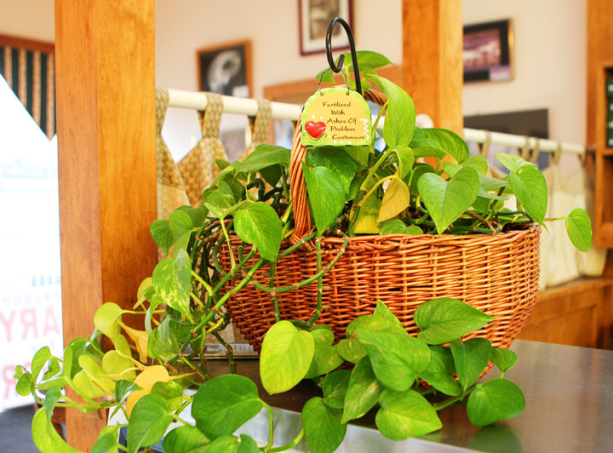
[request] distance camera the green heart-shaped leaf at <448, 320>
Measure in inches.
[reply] 45
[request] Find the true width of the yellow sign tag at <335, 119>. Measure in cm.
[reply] 9
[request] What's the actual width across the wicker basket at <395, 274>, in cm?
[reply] 41
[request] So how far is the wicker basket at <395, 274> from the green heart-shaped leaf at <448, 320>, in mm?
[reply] 93
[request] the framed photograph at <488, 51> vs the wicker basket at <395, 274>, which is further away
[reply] framed photograph
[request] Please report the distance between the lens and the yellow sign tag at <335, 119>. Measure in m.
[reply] 1.18
